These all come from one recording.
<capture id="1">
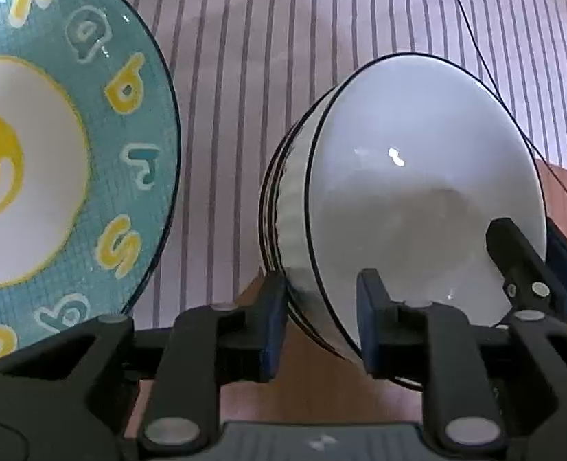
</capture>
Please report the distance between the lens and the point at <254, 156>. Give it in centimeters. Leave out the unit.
25.4
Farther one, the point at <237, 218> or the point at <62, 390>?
point at <237, 218>
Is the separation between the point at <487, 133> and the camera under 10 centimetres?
no
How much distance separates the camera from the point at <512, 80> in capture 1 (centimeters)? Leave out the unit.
30.4
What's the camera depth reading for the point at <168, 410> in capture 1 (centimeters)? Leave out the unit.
6.9
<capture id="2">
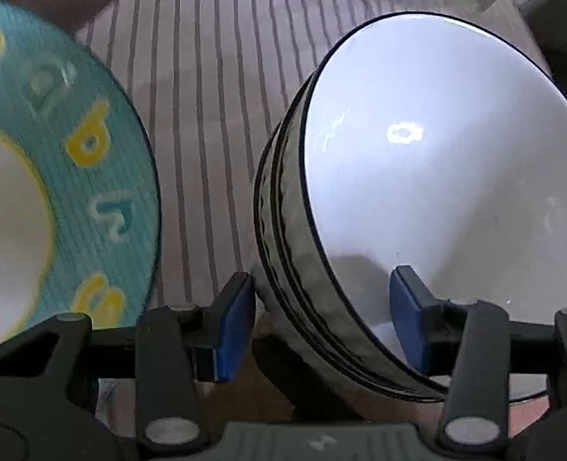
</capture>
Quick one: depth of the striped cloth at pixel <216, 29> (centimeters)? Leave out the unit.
28.7
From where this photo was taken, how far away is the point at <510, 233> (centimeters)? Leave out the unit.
17.3
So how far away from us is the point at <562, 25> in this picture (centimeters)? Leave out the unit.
51.8
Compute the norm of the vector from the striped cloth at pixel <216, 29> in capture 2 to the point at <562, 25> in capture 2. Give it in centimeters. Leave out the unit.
46.1
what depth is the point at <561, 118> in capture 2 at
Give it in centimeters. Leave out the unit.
15.7
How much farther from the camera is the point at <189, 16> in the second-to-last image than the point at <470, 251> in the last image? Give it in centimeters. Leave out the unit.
8.1
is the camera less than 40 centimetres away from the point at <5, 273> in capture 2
yes
